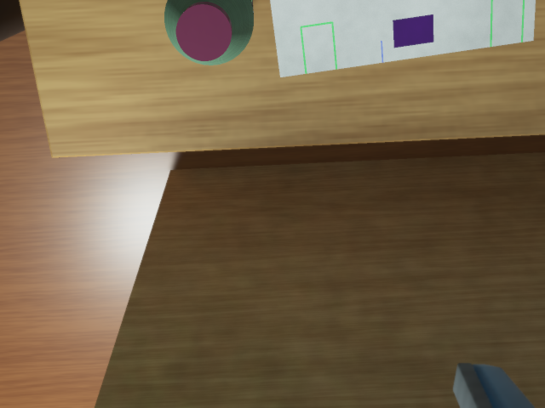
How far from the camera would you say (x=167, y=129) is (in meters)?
0.509

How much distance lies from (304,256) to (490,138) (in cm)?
58.8

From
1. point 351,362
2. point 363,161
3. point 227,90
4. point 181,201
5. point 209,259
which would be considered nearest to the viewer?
point 227,90

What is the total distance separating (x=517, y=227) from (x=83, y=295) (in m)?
0.965

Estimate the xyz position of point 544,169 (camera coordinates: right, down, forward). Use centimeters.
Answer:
(54.9, -7.0, 120.1)

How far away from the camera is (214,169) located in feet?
4.152

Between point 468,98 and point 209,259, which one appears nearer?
point 468,98

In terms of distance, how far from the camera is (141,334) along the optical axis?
2.478ft

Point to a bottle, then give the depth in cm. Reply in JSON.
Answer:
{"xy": [209, 28], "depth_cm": 31.9}

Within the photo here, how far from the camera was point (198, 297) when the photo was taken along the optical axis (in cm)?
82.6

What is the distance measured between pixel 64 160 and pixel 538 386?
3.264ft

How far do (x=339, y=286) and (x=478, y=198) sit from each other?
0.397 metres

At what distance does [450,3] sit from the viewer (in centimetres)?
47.3

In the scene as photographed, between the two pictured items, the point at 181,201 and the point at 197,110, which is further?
the point at 181,201

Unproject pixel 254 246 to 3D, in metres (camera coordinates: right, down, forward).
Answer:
(-0.030, 0.068, 0.955)

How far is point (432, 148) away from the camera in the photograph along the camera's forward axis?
1.275 metres

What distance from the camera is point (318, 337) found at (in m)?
0.737

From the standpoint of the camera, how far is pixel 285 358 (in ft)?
2.311
